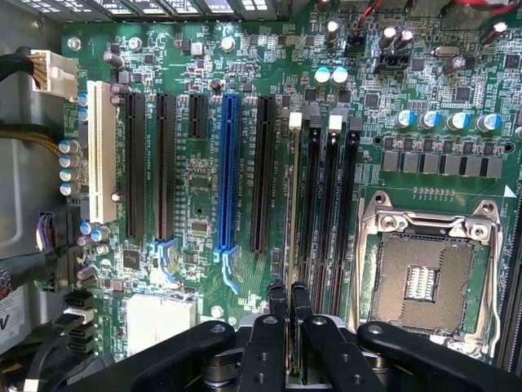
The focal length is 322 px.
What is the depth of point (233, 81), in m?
0.19
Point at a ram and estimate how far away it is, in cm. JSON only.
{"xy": [291, 204], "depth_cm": 18.9}
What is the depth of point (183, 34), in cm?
18.8
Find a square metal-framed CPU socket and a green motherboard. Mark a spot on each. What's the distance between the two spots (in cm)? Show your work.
Square metal-framed CPU socket: at (425, 278), depth ≈ 18.2 cm
Green motherboard: at (196, 212), depth ≈ 20.3 cm
Difference across the image ≈ 14.0 cm
Depth difference = 20.3 − 18.2 = 2.1 cm
Straight-line distance = √(difference across the image² + depth difference²) = √(14.0² + 2.1²) = 14.2 cm
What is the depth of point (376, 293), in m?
0.19
